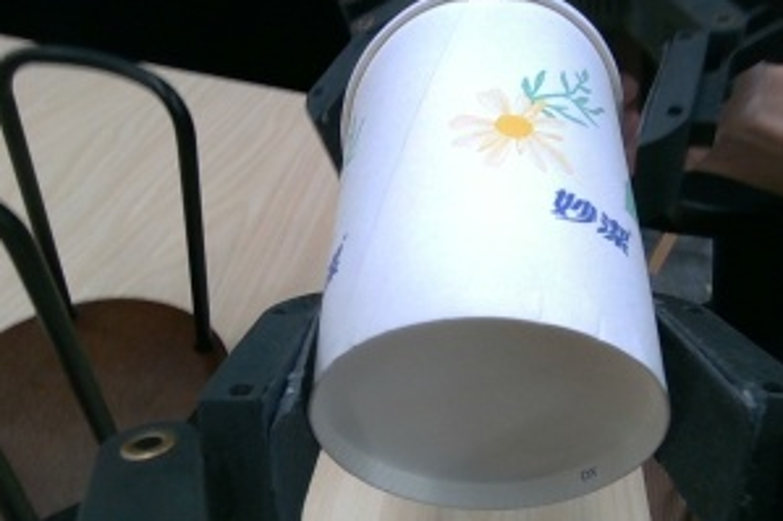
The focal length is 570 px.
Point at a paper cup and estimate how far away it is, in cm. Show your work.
Position in the image: (491, 407)
Endpoints: (333, 247), (640, 247)
Span in pixels = 640 - 333 = 307 px
True span ≈ 4.3 cm
Depth = focal length * true span / span in pixels = 570 * 4.3 / 307 = 8.0 cm
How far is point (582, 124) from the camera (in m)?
0.085
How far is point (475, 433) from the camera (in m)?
0.083
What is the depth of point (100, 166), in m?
0.373
